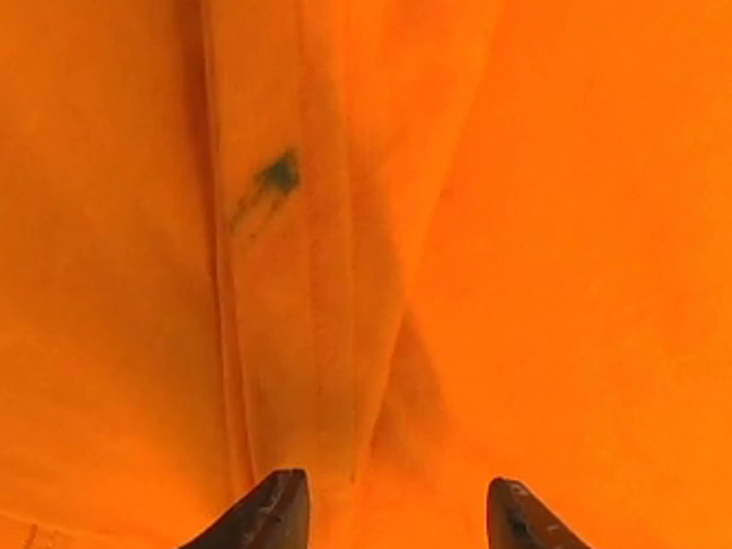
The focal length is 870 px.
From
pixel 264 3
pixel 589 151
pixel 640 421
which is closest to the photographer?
pixel 264 3

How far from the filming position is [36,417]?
15.3 centimetres

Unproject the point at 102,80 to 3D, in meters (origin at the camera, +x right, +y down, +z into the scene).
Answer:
(-0.039, -0.028, 0.133)

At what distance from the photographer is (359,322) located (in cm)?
15.4

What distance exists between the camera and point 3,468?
0.508ft

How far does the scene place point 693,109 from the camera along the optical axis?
15.0cm

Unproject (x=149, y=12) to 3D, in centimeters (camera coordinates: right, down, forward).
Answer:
(-3.1, -3.7, 13.1)

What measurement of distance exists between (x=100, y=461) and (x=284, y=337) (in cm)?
4.3

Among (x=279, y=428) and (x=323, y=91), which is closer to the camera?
(x=323, y=91)

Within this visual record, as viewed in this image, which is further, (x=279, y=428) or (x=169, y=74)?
(x=279, y=428)

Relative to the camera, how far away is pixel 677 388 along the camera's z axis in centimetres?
17.3

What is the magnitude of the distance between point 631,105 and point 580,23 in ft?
0.055

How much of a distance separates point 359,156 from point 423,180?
12 millimetres

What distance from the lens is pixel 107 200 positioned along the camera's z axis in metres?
0.140

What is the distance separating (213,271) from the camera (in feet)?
0.485

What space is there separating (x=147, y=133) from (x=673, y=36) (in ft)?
0.283

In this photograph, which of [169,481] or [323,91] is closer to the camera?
[323,91]

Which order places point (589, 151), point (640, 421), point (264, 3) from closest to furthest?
point (264, 3) → point (589, 151) → point (640, 421)

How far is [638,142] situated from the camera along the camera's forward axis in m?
0.151

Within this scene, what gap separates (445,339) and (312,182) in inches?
1.62

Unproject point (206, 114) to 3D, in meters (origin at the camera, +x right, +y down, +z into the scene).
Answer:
(-0.024, -0.024, 0.138)

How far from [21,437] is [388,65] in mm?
90

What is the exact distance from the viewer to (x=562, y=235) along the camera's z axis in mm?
157
